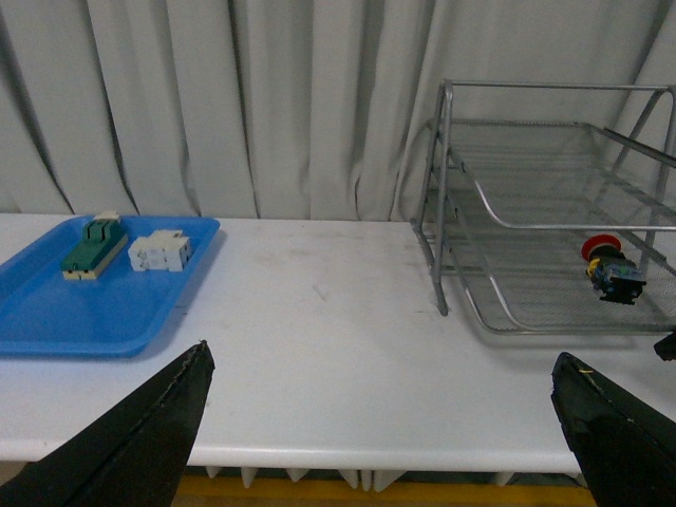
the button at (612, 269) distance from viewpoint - 40 cm
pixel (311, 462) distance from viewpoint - 36 cm
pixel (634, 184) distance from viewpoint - 65 cm
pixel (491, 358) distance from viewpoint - 46 cm
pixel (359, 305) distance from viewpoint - 55 cm
